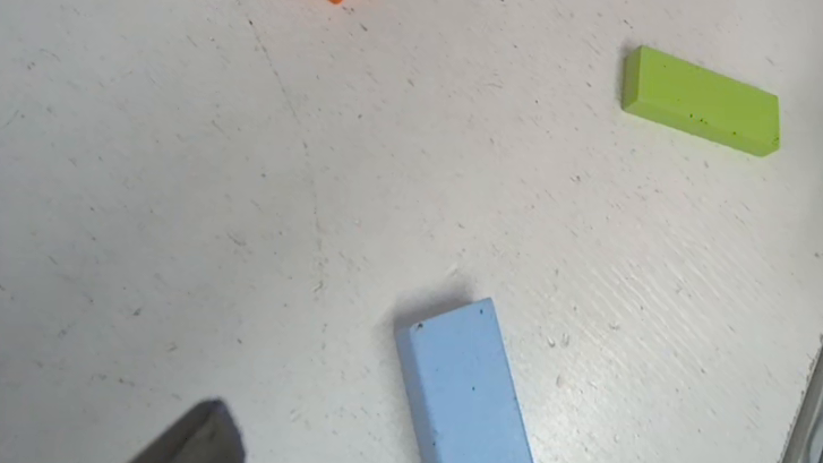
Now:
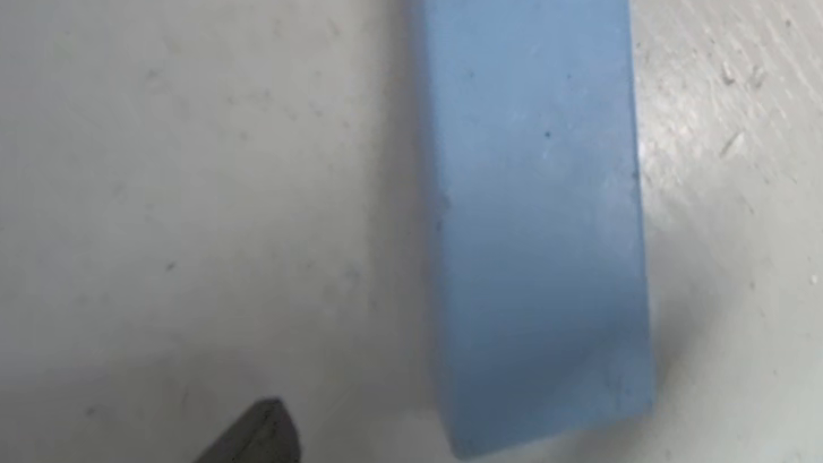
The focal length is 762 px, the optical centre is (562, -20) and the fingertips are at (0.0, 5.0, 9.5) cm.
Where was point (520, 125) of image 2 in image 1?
[461, 387]
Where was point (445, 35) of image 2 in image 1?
[422, 355]
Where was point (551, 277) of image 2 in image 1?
[486, 457]
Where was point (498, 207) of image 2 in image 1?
[458, 429]
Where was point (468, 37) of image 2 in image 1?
[432, 354]
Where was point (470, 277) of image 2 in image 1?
out of view
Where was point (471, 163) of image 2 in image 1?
[443, 411]
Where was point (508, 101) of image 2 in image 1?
[454, 377]
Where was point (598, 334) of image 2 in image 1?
out of view
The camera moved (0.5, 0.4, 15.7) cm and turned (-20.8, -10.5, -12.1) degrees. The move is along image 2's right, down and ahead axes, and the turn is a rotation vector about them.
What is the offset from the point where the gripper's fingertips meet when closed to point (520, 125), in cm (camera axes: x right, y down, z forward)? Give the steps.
Match in image 1: (461, 387)
Lens distortion: small, but non-square pixels can throw off triangulation
Depth by eye: about 9.7 cm
Right of the camera = (x - centre x) * depth / focal length = (520 - 562) * 9.7 / 762 = -0.5 cm
Down from the camera = (y - centre y) * depth / focal length = (125 - (-20)) * 9.7 / 762 = 1.8 cm
Offset = (right, down, depth) - fingertips = (-0.5, 1.8, 9.7) - (0.0, 5.0, 9.5) = (-0.5, -3.2, 0.2) cm
Would closing now pinch that exact spot? no
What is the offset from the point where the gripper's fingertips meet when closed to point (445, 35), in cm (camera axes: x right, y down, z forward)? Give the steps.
Match in image 1: (422, 355)
Lens distortion: small
With the camera's turn undone = (422, 355) rotated by (20.8, 10.5, 12.1) degrees = (531, 30)
Parallax in x = 531 - 445 = 86 px
Pixels from centre = 531 - 562 = -31 px
Depth = (focal length * move right - pixels from centre * move ahead) / parallax = (762 * 0.5 - (-31) * 15.7) / 86 = (381 - (-486.7)) / 86 = 867.7 / 86 = 10.1 cm
Right of the camera = (x - centre x) * depth / focal length = (445 - 562) * 10.1 / 762 = -1.6 cm
Down from the camera = (y - centre y) * depth / focal length = (35 - (-20)) * 10.1 / 762 = 0.7 cm
Offset = (right, down, depth) - fingertips = (-1.6, 0.7, 10.1) - (0.0, 5.0, 9.5) = (-1.6, -4.3, 0.6) cm
Would closing now pinch that exact spot? no
